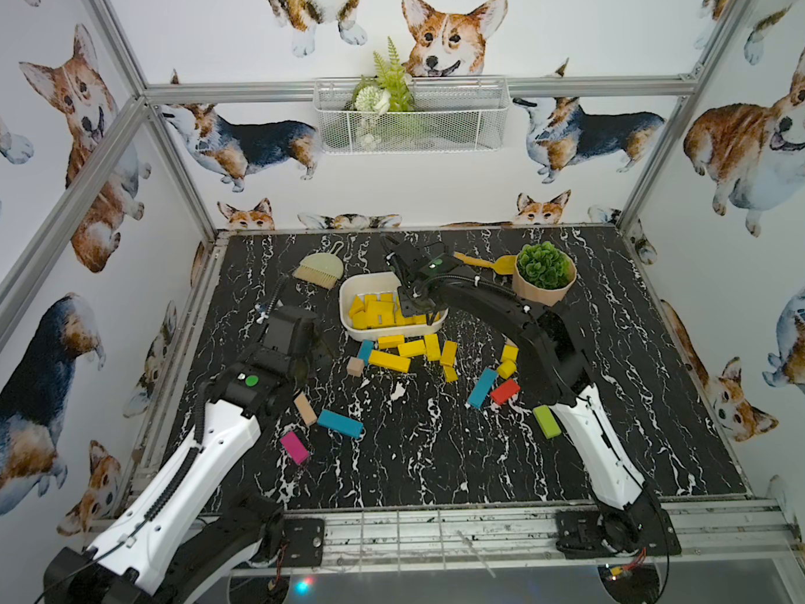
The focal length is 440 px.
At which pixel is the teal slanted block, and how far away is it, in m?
(481, 387), 0.929 m
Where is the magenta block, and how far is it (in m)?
(290, 442), 0.861 m
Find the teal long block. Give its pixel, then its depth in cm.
(344, 424), 88.0 cm
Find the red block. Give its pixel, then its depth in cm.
(503, 393), 92.7 cm
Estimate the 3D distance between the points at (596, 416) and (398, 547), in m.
0.41
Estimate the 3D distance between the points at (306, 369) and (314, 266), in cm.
52.4
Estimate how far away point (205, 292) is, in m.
1.14
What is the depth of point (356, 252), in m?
1.19
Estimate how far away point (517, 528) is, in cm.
77.1
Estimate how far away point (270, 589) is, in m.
0.74
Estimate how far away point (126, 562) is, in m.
0.40
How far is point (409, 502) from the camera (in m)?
0.80
